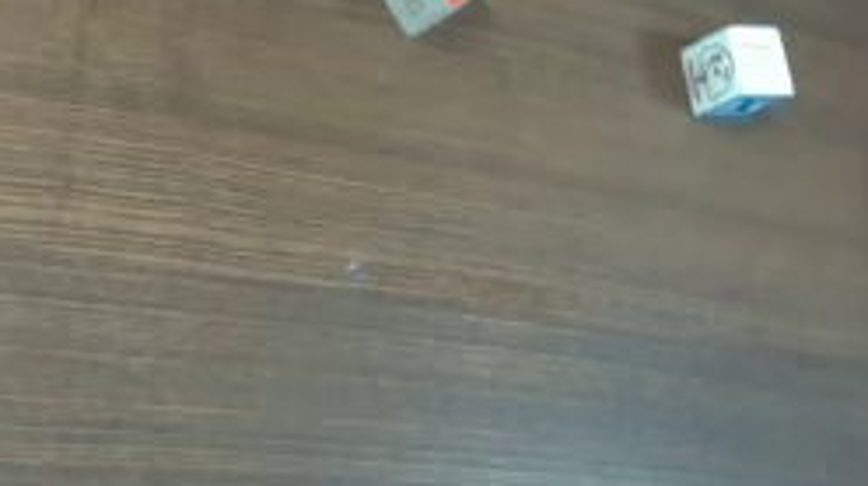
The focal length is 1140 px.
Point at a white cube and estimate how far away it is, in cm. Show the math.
Position in the image: (736, 61)
Endpoints: (725, 28), (747, 112)
Size in pixels = √((747 - 725)² + (112 - 28)²) = 87 px
Real size ≈ 3.6 cm
Depth = focal length · real size / size in pixels = 1140 · 3.6 / 87 = 47.2 cm
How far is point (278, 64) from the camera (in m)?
0.412
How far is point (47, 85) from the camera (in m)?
0.375
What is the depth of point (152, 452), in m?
0.360
